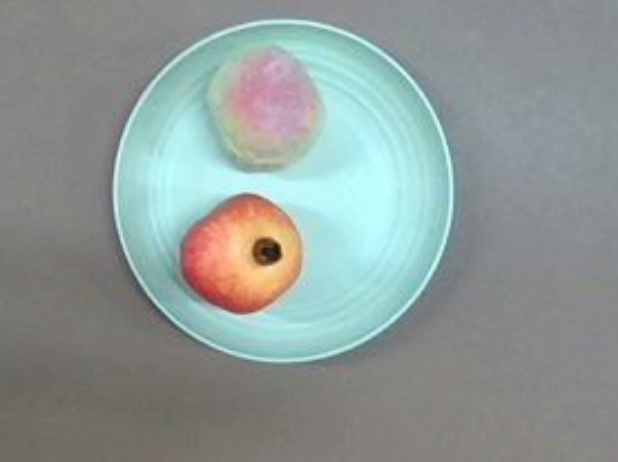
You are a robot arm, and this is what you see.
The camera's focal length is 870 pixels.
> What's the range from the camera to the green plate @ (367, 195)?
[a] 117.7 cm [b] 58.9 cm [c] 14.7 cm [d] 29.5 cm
[b] 58.9 cm
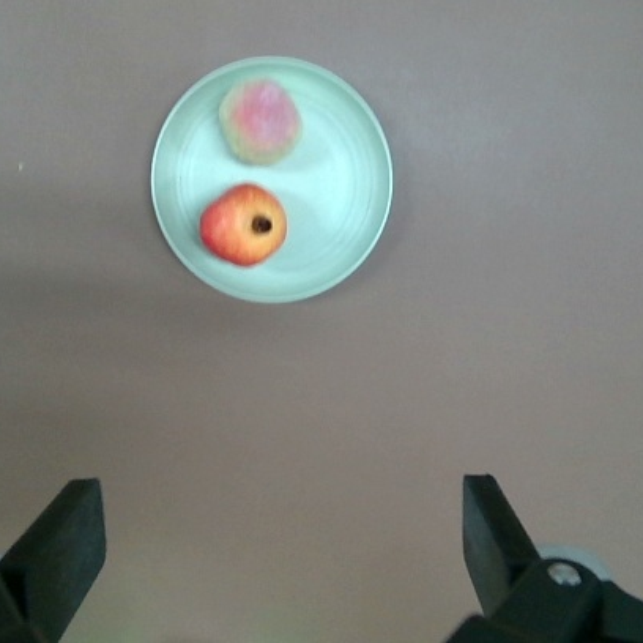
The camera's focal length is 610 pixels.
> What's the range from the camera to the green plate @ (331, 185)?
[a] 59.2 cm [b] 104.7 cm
[a] 59.2 cm
